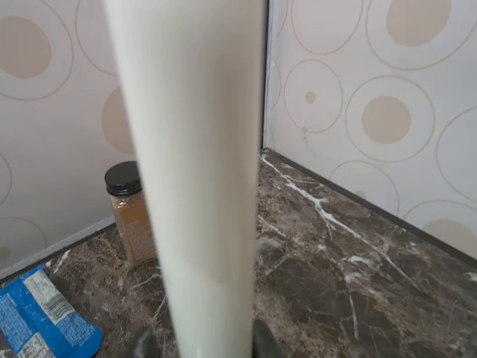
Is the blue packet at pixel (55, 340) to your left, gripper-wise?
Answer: yes
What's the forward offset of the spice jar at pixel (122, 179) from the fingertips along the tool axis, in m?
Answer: about 0.18 metres
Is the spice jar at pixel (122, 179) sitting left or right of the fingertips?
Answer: left
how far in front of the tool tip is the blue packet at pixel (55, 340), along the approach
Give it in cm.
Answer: about 10 centimetres
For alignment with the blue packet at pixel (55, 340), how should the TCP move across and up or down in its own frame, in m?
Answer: 0.13 metres left, 0.15 metres down
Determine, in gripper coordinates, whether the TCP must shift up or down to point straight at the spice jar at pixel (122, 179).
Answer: down
